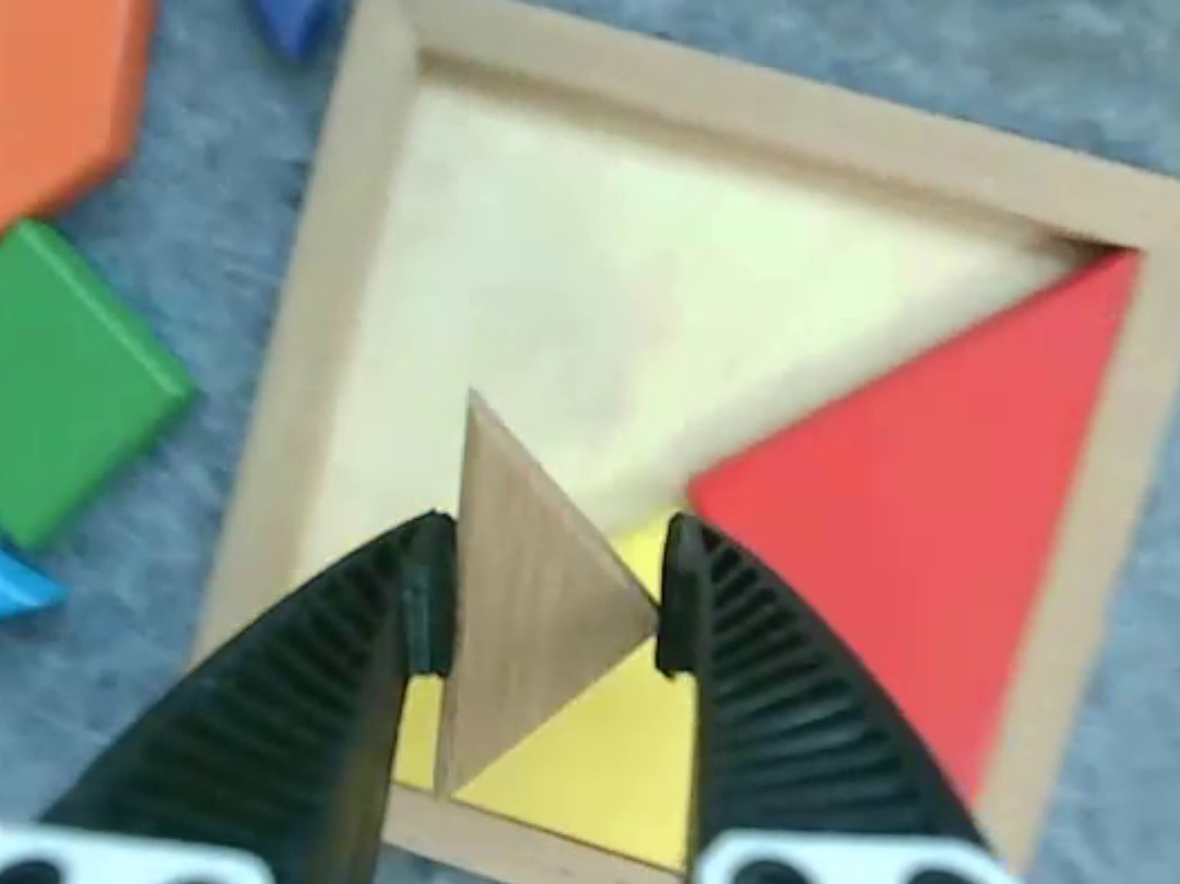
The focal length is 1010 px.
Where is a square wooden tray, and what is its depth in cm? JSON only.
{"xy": [324, 241], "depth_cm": 14.4}
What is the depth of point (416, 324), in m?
0.149
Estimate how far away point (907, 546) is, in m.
0.136
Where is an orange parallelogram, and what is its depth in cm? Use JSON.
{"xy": [54, 43], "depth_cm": 14.6}
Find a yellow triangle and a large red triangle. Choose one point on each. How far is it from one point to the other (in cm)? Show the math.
Yellow triangle: pixel (609, 759), depth ≈ 14.1 cm
Large red triangle: pixel (932, 512), depth ≈ 13.6 cm
Difference across the image ≈ 5.5 cm
Depth difference = 14.1 − 13.6 = 0.5 cm
Distance = √(difference across the image² + depth difference²) = √(5.5² + 0.5²) = 5.5 cm
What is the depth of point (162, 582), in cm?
15.6
